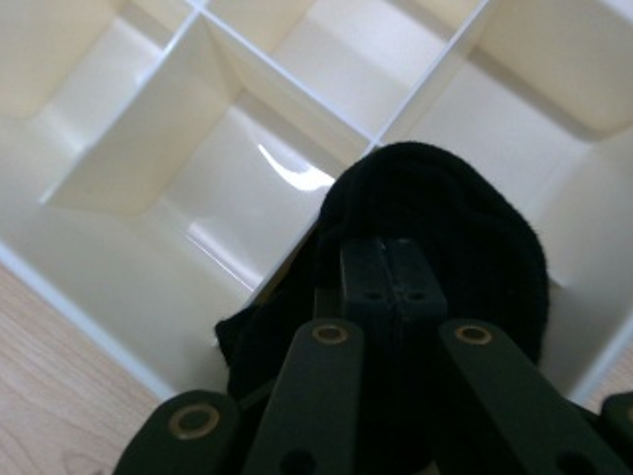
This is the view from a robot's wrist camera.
1. 19 centimeters — is the tray at column 167, row 97 closer than that to the camera?
a. No
b. Yes
b
2. What's the camera's distance to the point at column 242, row 42?
a. 3.4 centimeters
b. 6.1 centimeters
c. 10.9 centimeters
c
3. The point at column 317, row 355 and the point at column 14, row 280: which is further from the camera?
a. the point at column 14, row 280
b. the point at column 317, row 355
a
4. is the camera less than 30 centimeters away from the point at column 497, row 159
a. Yes
b. No
a
